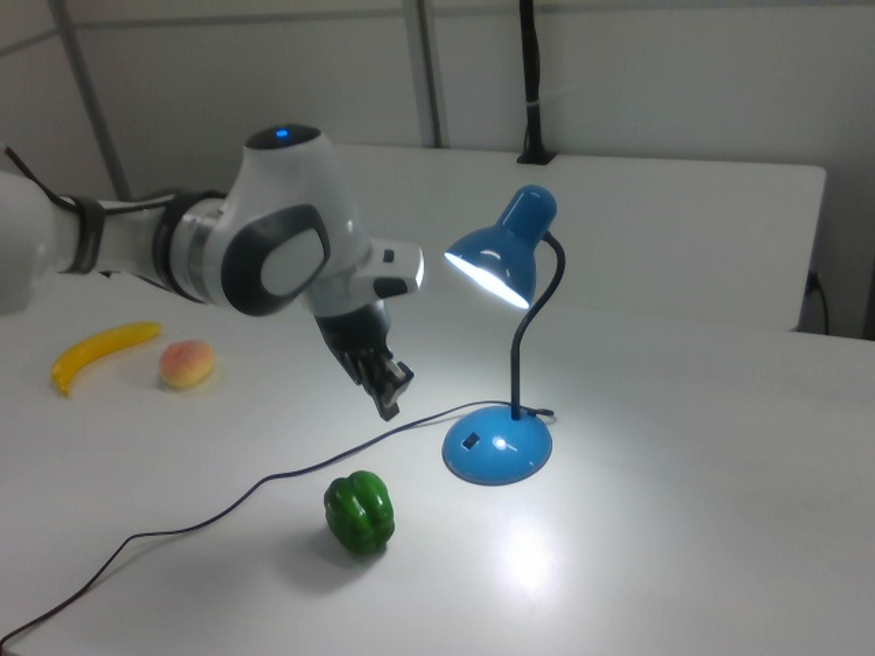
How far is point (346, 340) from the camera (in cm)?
84.5
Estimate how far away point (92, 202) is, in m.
0.702
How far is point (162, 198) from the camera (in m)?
0.765
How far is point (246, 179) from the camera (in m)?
0.718
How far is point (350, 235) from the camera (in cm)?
78.6
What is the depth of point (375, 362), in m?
0.869
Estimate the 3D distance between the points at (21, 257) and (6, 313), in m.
0.044
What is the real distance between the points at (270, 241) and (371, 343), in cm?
19.4
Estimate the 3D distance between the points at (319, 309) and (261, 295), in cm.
11.4
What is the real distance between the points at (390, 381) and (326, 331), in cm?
8.5
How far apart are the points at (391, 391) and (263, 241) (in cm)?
25.1
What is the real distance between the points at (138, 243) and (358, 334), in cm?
22.7
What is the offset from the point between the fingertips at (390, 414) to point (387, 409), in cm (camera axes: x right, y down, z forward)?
-0.2, -0.9, -2.4
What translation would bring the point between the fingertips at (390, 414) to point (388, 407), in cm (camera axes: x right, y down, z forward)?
0.0, -1.0, -2.5
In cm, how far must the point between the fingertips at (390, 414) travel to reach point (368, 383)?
7.4
